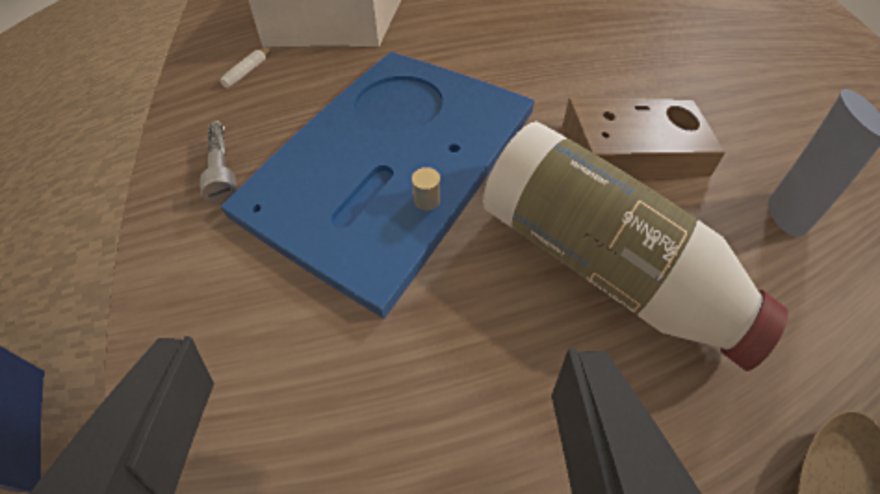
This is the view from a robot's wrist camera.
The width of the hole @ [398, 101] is 1.9 inches.
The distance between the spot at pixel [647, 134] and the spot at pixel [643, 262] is 3.6 inches.
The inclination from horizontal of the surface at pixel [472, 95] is 0°.
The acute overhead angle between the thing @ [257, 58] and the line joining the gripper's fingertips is 60°.
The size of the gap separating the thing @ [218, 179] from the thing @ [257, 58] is 2.0 inches.
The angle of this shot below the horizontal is 58°.
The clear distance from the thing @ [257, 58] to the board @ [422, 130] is 3.4 inches.
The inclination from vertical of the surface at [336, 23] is 0°.
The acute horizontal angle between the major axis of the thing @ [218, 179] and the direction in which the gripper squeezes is 69°.
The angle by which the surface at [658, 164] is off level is 90°.
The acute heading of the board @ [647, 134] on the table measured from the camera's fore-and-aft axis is 87°.
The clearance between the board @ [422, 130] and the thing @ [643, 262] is 0.5 inches.
